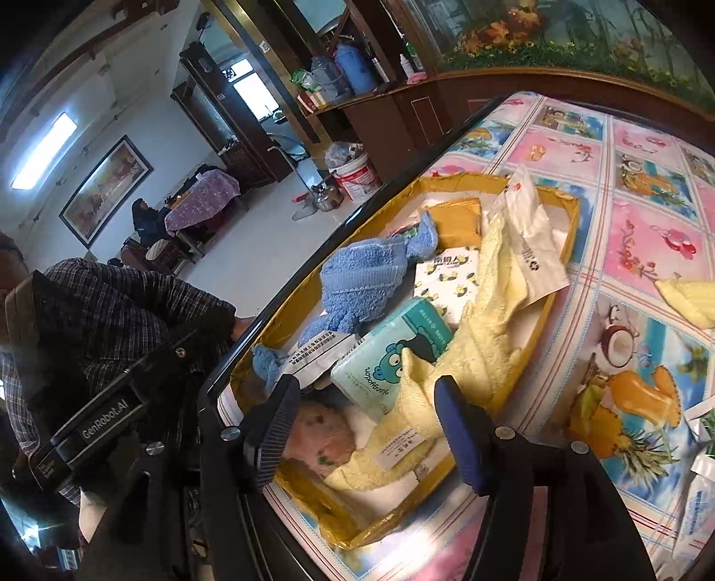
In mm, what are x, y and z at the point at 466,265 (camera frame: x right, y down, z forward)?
(78, -32, 199)

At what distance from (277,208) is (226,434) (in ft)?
9.789

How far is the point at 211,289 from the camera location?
238.1 centimetres

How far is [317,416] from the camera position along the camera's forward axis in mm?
179

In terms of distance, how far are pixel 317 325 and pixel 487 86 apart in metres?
1.352

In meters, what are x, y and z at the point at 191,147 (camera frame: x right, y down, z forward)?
(-2.931, -2.705, 3.383)

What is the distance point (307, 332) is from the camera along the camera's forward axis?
0.226 meters

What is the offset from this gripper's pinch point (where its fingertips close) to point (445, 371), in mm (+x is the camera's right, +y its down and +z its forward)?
(41, -3, 9)

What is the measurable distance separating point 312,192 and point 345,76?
1.044 meters

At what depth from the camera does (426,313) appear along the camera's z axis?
0.526 feet

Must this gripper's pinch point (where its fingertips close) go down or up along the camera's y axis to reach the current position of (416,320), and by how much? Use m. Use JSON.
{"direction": "up", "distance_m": 0.029}

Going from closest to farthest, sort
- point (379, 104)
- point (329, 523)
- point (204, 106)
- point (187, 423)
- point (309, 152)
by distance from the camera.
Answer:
point (329, 523)
point (187, 423)
point (379, 104)
point (309, 152)
point (204, 106)

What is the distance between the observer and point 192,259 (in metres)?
3.194

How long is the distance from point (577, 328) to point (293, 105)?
7.594 ft

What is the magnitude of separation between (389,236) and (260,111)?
4.686 metres

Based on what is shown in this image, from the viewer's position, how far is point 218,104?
7.713 feet

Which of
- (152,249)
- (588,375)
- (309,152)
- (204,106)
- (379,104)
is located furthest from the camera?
(204,106)

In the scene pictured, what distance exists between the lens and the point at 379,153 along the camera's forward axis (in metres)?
1.556

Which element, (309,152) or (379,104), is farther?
(309,152)

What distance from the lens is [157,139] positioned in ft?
9.612

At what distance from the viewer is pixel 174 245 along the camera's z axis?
2.911 metres

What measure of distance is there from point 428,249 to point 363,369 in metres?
0.109

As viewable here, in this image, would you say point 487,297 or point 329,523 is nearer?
point 329,523

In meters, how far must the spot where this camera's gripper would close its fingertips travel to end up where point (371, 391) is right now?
0.036

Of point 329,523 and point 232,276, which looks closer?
point 329,523

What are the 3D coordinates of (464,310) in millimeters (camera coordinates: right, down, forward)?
(63, 2, 166)

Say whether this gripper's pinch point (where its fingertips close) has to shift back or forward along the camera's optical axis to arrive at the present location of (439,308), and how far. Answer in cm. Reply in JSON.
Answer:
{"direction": "forward", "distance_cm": 6.0}
